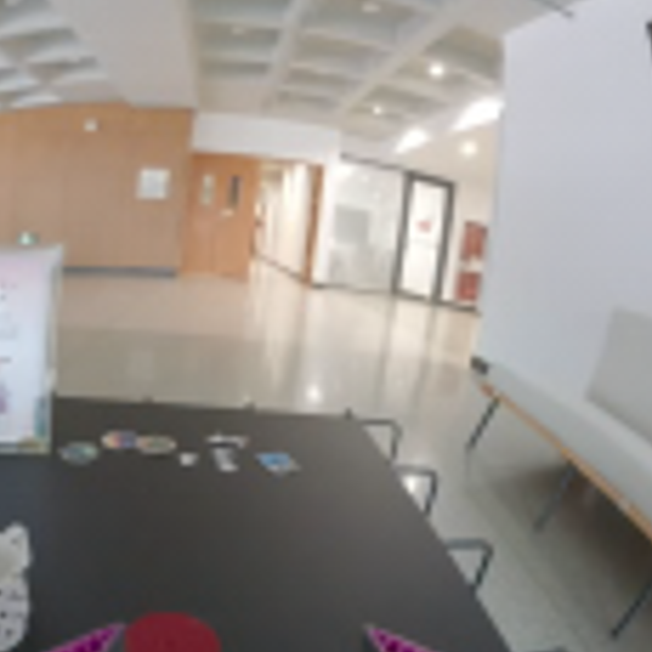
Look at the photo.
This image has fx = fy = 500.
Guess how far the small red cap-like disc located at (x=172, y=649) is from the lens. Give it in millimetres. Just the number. 344
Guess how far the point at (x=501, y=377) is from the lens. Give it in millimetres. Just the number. 1982
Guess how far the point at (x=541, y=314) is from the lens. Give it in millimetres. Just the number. 3107
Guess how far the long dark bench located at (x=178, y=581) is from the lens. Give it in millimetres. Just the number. 443
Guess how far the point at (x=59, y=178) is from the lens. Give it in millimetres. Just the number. 6590
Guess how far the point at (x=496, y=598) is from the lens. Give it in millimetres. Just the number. 1058
